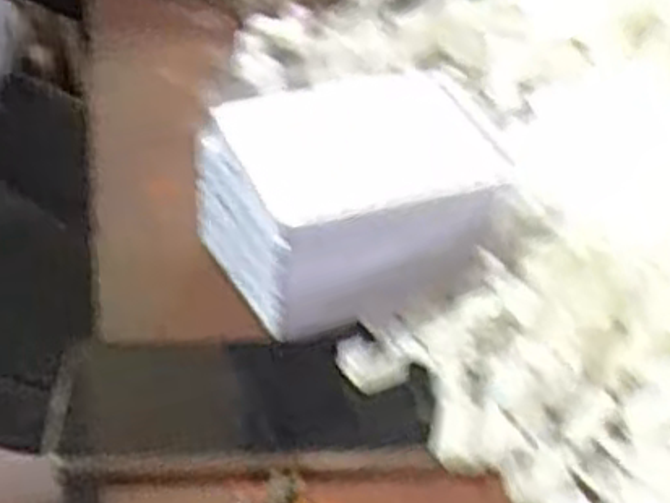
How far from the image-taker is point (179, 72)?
0.760m

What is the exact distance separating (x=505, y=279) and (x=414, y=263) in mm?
45

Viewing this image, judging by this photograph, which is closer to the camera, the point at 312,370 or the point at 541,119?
the point at 312,370

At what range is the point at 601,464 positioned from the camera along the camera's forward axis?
0.451 meters

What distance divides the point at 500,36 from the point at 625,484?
1.205ft

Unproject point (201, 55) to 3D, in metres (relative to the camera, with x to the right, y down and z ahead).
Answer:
(-0.101, -0.148, 0.783)

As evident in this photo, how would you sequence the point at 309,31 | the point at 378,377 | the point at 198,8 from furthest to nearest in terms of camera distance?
the point at 198,8 > the point at 309,31 > the point at 378,377

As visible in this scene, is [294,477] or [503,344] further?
[503,344]

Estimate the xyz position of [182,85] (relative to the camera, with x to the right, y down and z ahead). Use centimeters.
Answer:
(-11.0, -12.0, 74.8)

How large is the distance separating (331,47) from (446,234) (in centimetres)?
29.2

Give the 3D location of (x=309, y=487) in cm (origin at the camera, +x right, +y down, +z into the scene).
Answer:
(-1.1, 9.8, 43.7)

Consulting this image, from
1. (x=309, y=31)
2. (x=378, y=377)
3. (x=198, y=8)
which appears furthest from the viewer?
(x=198, y=8)

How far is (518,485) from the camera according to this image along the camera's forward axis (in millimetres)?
433

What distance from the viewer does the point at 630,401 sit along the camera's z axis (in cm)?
45.4

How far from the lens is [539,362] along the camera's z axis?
46.5 cm

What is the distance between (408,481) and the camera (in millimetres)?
443

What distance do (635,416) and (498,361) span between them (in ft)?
0.234

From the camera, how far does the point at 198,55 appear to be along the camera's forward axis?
2.542 feet

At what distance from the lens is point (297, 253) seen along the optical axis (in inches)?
18.66

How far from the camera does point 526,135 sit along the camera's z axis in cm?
64.0

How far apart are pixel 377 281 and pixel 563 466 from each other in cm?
12.7

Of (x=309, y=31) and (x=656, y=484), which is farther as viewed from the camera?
(x=309, y=31)

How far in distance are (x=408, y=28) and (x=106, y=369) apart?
37.8cm
